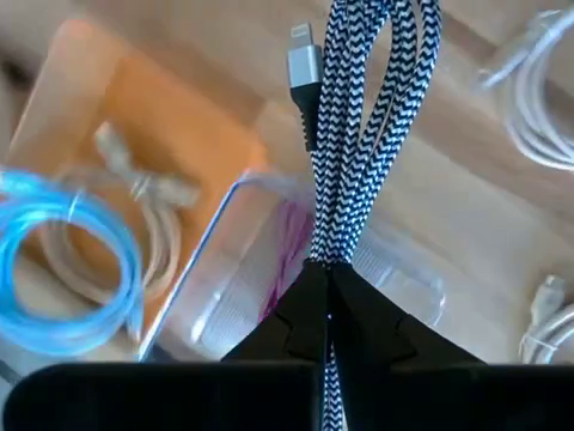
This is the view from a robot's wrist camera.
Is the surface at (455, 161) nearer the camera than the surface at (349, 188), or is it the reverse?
the surface at (349, 188)
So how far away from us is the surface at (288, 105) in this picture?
34.0 centimeters
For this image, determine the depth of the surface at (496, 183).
31.0 centimeters
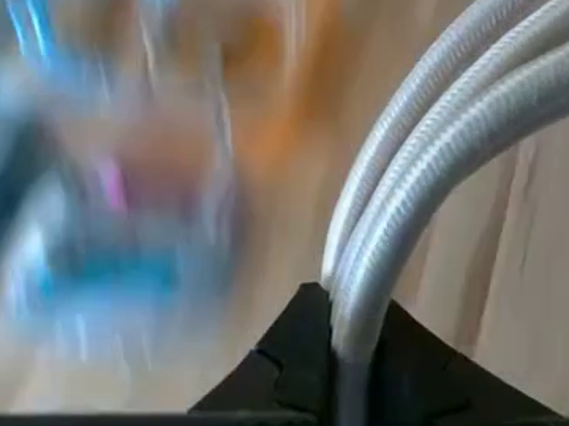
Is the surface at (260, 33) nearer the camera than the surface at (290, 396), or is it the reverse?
the surface at (290, 396)
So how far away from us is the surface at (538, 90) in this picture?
7.0 centimeters
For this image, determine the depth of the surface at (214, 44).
43.7 centimeters
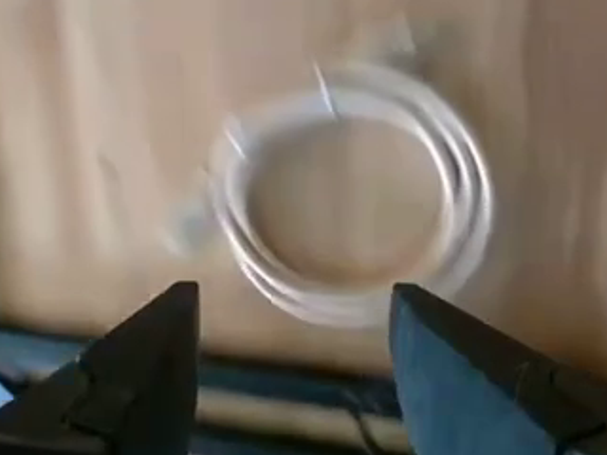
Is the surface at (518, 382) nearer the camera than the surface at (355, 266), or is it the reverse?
the surface at (518, 382)
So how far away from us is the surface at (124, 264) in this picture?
38.4 centimeters
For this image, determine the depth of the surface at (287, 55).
31.7 centimeters
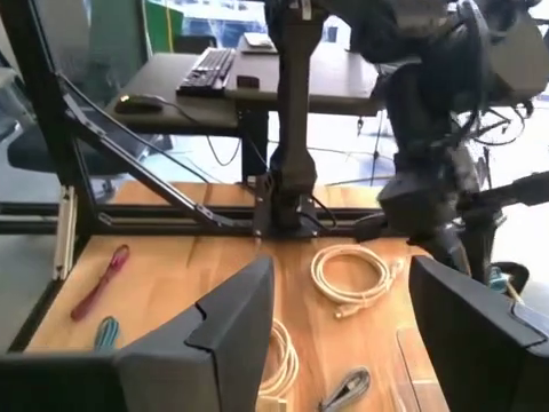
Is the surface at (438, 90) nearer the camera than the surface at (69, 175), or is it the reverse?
the surface at (438, 90)
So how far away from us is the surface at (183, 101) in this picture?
111.5 centimeters
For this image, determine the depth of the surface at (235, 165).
112.5 centimeters
